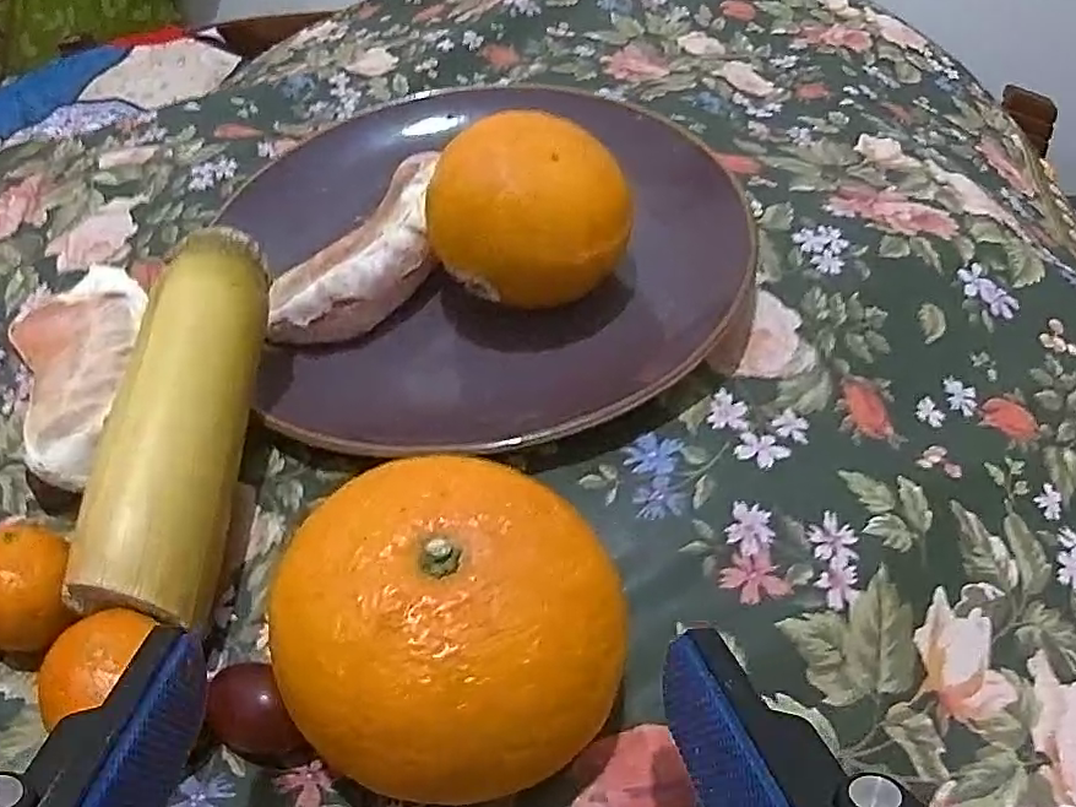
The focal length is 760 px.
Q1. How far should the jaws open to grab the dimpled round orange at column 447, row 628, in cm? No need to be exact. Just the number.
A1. 6

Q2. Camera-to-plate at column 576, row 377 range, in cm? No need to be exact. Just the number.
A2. 21

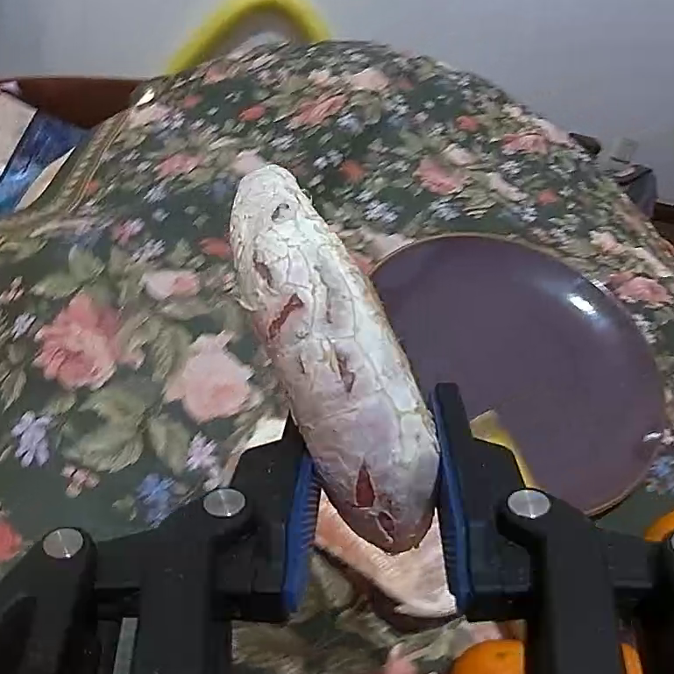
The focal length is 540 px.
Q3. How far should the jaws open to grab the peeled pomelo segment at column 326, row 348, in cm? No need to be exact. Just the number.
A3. 2

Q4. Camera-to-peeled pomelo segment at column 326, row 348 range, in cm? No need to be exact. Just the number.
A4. 9

